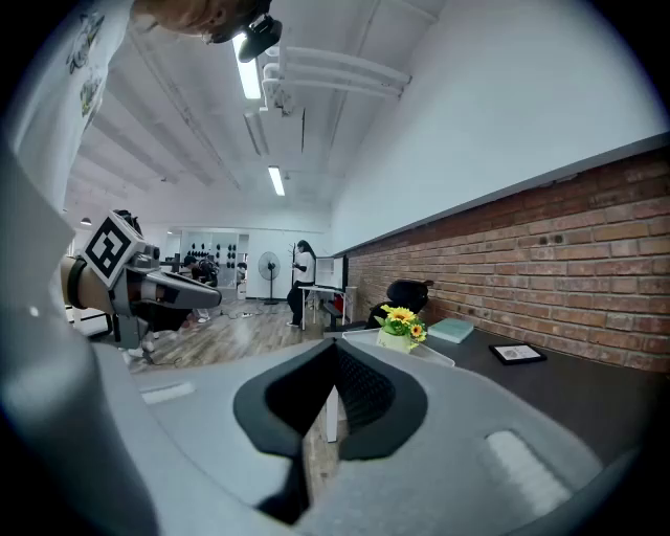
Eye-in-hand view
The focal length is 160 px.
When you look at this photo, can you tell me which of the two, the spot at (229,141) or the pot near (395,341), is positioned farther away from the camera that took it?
The spot at (229,141)

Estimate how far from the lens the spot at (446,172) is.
0.74 m

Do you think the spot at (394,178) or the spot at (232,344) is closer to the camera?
The spot at (394,178)

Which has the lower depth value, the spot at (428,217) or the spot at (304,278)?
The spot at (428,217)

